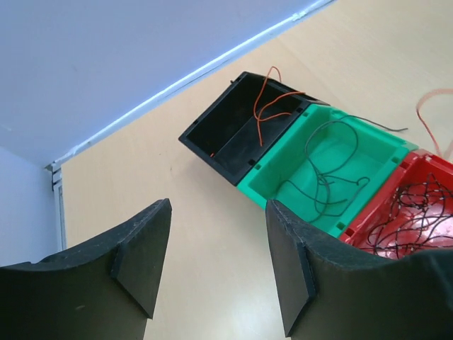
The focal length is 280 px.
* **gripper advance to level with the green box near (368,135):** 16.5 centimeters.
* **the red box near (414,166) z-depth:** 27.8 centimeters.
* **the red box near (414,166) left-right offset:** Right: 19.5 centimeters.
* **the green box near (368,135) left-right offset:** Right: 17.7 centimeters.
